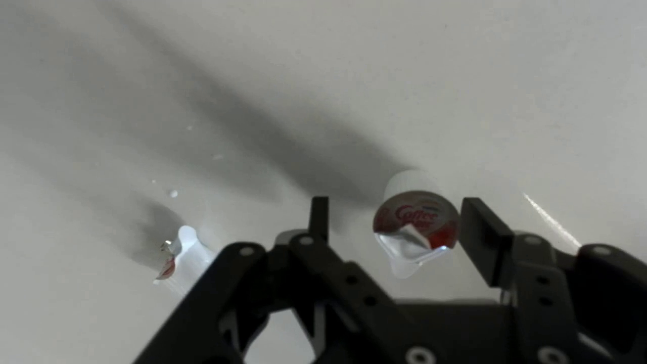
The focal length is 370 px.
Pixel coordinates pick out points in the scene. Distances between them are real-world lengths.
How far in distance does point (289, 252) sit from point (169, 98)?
9.8 centimetres

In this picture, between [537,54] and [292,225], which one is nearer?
[537,54]

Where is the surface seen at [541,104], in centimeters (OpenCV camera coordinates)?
(9.0, -3.3, 15.5)

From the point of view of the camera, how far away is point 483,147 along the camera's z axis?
0.166m

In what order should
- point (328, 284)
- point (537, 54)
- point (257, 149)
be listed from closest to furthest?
point (328, 284)
point (537, 54)
point (257, 149)

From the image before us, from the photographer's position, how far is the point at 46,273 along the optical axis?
22.8 centimetres

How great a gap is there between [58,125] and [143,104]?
0.047 m

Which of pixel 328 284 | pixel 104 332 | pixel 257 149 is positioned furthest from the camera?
pixel 104 332

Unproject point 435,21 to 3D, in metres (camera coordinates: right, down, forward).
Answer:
(0.043, -0.063, 0.145)

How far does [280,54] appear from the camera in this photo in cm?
15.6

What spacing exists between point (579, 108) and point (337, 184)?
0.108 meters

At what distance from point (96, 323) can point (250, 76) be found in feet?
0.663

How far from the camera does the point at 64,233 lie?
212 millimetres

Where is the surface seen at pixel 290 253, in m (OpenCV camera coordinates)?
(-0.011, 0.022, 0.119)

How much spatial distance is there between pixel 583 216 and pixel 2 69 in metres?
0.279

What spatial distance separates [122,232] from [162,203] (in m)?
0.034

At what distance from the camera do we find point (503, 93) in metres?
0.155

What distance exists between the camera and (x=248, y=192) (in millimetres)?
188

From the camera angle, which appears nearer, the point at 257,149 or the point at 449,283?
the point at 257,149

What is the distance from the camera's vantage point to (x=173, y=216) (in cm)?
19.9

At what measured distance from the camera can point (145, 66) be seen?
0.163 meters

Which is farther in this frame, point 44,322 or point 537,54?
point 44,322

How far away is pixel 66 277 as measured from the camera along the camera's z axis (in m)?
0.228
